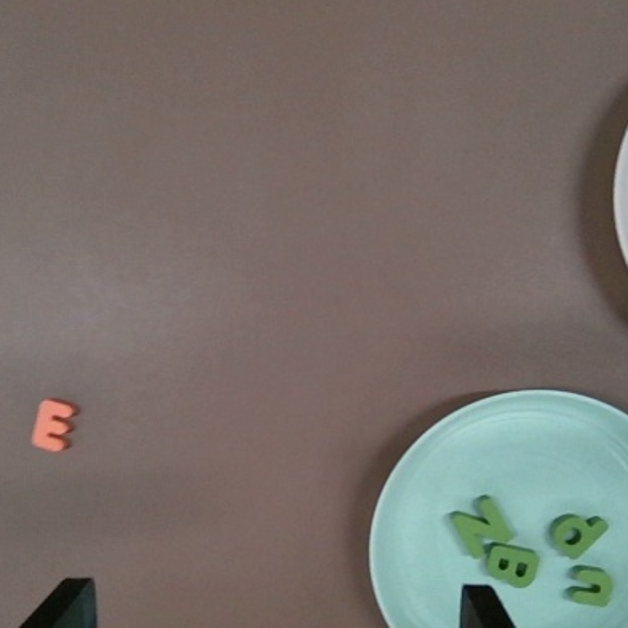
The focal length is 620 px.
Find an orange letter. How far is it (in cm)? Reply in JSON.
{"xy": [55, 413], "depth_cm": 39.9}
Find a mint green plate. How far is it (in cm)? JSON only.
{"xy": [553, 453], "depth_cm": 38.9}
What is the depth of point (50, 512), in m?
0.413
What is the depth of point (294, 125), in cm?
38.1
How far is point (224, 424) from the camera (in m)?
0.402
